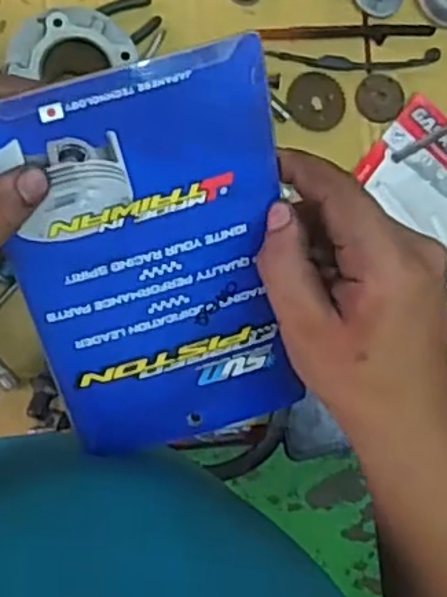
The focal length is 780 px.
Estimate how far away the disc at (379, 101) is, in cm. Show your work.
Edges: (354, 98), (405, 98)
Real size ≈ 5.3 cm
Size in pixels = 405 - 354 = 51 px
Distance from the camera = focal length · real size / size in pixels = 780 · 5.3 / 51 = 81.1 cm
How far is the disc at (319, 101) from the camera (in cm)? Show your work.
Edges: (285, 101), (345, 101)
Real size ≈ 6.2 cm
Size in pixels = 345 - 285 = 60 px
Distance from the camera = focal length · real size / size in pixels = 780 · 6.2 / 60 = 80.6 cm
